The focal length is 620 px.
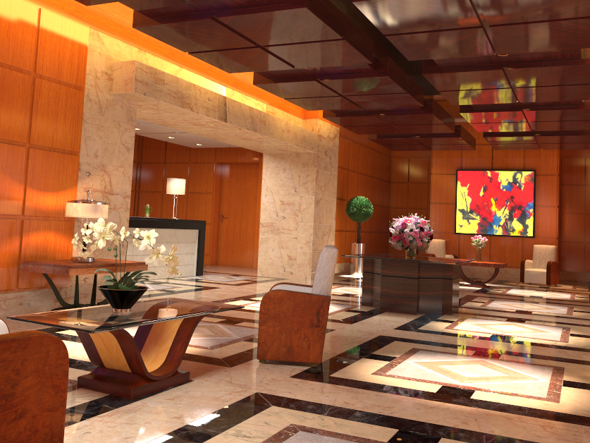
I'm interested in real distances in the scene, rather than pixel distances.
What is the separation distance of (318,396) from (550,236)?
13291mm

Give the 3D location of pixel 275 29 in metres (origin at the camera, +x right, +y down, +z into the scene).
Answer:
(-0.22, -2.13, 6.79)

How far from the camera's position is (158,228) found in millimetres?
11615

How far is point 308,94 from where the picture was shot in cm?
1015

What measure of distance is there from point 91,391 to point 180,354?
618 mm

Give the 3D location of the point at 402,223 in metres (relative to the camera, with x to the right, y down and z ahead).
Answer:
(1.57, 0.03, 9.12)

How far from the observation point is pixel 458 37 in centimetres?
678

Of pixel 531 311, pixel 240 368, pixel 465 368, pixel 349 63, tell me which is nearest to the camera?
pixel 240 368

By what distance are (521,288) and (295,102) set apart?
699 cm

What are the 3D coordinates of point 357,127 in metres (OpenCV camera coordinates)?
(1.32, -2.00, 13.18)

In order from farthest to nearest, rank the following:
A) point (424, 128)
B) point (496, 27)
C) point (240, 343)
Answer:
point (424, 128) > point (496, 27) > point (240, 343)

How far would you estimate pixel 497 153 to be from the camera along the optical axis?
16.5 meters

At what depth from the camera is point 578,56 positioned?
7.62 metres

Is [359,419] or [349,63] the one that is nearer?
[359,419]

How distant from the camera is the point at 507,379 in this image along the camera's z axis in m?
5.04

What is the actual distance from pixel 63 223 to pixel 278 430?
485 cm

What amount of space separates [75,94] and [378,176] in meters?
12.5

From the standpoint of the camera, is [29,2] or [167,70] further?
[167,70]

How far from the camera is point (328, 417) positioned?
377 centimetres

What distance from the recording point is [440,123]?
12.3m

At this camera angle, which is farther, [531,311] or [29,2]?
[531,311]

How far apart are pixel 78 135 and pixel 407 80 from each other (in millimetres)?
4992

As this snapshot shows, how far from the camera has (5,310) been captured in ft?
22.3
